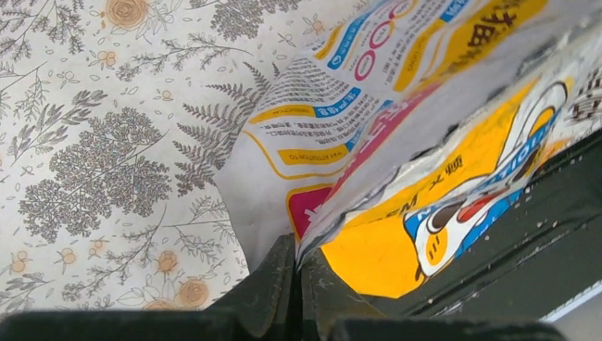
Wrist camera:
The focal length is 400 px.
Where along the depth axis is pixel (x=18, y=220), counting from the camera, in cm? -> 37.3 centimetres.
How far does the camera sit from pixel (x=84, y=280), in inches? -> 14.6 inches.
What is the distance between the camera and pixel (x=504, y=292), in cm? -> 38.8 centimetres.
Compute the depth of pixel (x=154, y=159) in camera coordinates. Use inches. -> 15.2 inches.
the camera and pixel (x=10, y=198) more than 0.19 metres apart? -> Yep.
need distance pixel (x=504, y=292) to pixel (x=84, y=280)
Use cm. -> 41.0 centimetres.
